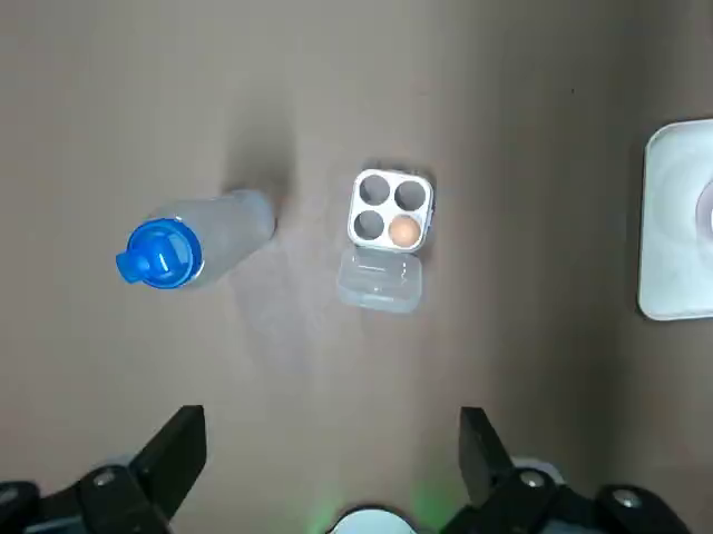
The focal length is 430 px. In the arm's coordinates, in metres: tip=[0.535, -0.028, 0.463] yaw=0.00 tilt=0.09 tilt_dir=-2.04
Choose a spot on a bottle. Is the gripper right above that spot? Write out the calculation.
Bottle: pixel (189, 241)
Where the gripper would land: (370, 244)
Offset right in the picture: about -0.154 m
Offset up in the picture: about 0.032 m
Picture right, in the arm's axes = (cos(yaw), sin(yaw)) = (cos(0.00), sin(0.00)) = (1.000, 0.000)
Picture up, in the arm's axes = (-sin(yaw), cos(yaw)) = (0.000, 1.000)
Move = offset right * picture right + offset up * picture up = -0.154 * (1.000, 0.000) + 0.032 * (0.000, 1.000) = (-0.154, 0.032) m
Goal = tip + move = (0.535, -0.028) + (-0.154, 0.032) = (0.381, 0.004) m
Distance to move = sqrt((-0.154)^2 + 0.032^2) = 0.157 m
Lined up (within 0.02 m)? 0.157 >= 0.02, so no
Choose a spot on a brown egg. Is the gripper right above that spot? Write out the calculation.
Brown egg: pixel (404, 230)
Where the gripper would land: (370, 244)
Offset right in the picture: about 0.045 m
Offset up in the picture: about 0.021 m
Picture right, in the arm's axes = (cos(yaw), sin(yaw)) = (cos(0.00), sin(0.00)) = (1.000, 0.000)
Picture up, in the arm's axes = (-sin(yaw), cos(yaw)) = (0.000, 1.000)
Move = offset right * picture right + offset up * picture up = 0.045 * (1.000, 0.000) + 0.021 * (0.000, 1.000) = (0.045, 0.021) m
Goal = tip + move = (0.535, -0.028) + (0.045, 0.021) = (0.580, -0.007) m
Distance to move = sqrt(0.045^2 + 0.021^2) = 0.050 m
Lined up (within 0.02 m)? 0.050 >= 0.02, so no
